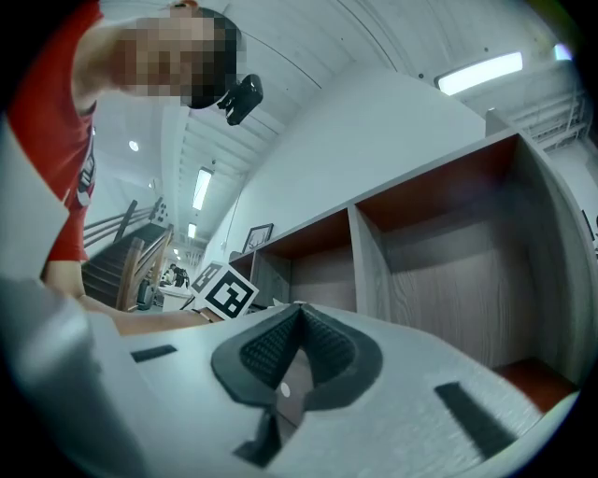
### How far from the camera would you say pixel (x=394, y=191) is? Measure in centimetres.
16.2 cm.

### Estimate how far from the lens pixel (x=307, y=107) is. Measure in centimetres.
104.4 cm.

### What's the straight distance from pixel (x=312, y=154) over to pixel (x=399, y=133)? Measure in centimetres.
42.4 cm.

